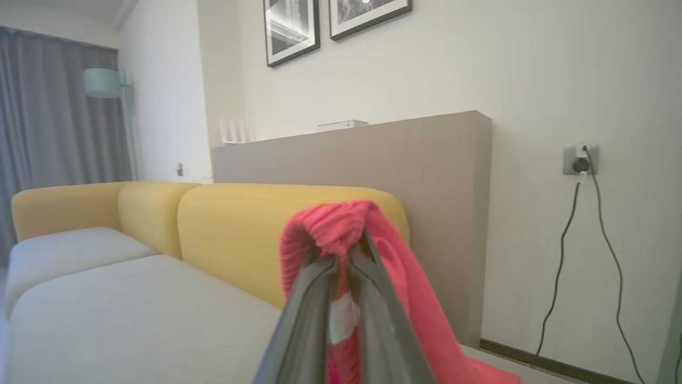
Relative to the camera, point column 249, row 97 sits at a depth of 1.74 meters.
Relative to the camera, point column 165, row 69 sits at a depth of 1.90 meters.
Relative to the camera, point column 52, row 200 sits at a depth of 1.75 meters.
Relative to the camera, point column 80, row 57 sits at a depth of 2.40 meters.
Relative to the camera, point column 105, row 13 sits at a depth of 2.47 meters.
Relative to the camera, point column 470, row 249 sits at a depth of 0.76 meters.
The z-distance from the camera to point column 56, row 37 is 2.24 meters.
